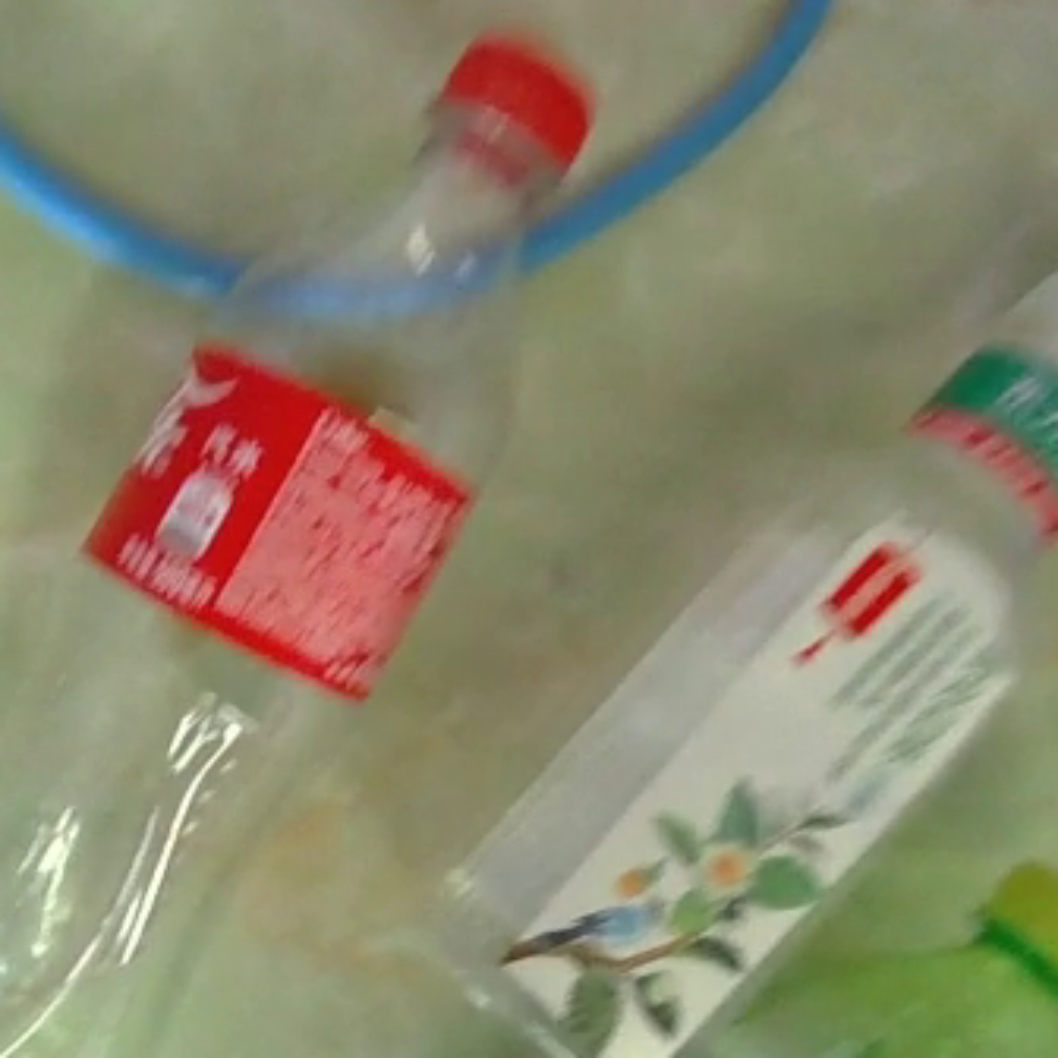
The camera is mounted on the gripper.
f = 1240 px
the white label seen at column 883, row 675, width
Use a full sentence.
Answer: The width of the white label seen at column 883, row 675 is 1.6in.
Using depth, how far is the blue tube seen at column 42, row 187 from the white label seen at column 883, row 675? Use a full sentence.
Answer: The distance of the blue tube seen at column 42, row 187 from the white label seen at column 883, row 675 is about 7.8in.
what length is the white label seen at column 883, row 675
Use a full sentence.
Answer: The estimate for the length of the white label seen at column 883, row 675 is 4.8in.
